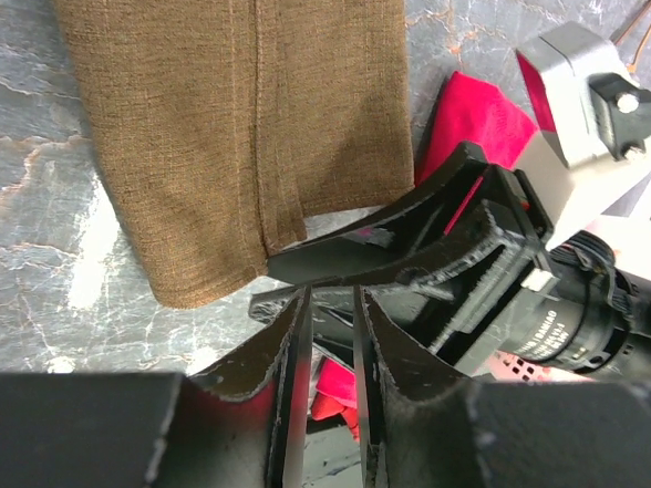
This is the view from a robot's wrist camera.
Q: Nearer to camera: the spot at pixel <327, 326>, or the spot at pixel <516, 143>?
A: Going with the spot at pixel <327, 326>.
Q: Which has the lower depth value, the spot at pixel <520, 139> or the spot at pixel <515, 222>?
A: The spot at pixel <515, 222>, I think.
Q: How much further away from here is the spot at pixel <509, 86> than the spot at pixel <161, 176>?
A: 0.148m, approximately.
Q: What's the depth of the spot at pixel <525, 102> in this frame?
A: That's 0.354m.
